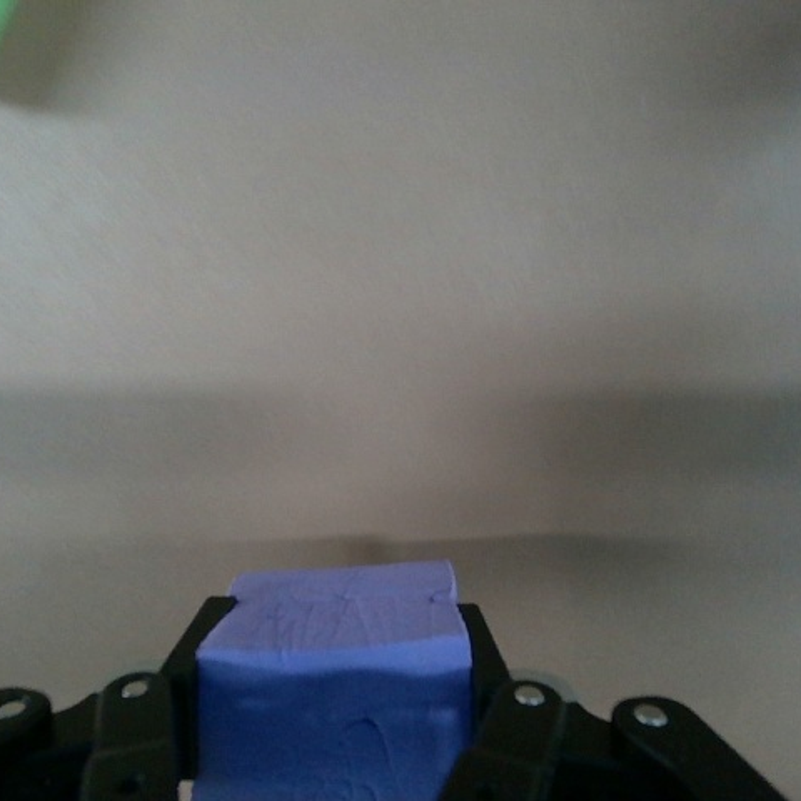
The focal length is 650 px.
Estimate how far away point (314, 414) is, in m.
0.228
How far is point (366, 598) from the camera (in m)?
0.137
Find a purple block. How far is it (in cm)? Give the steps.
Position in the image: (336, 671)
Edges: (199, 681), (469, 681)
Apparent size = 469 - 199 = 270 px
Physical size ~ 4.8 cm
Depth = focal length * physical size / apparent size = 650 * 4.8 / 270 = 11.6 cm
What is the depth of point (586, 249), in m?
0.221
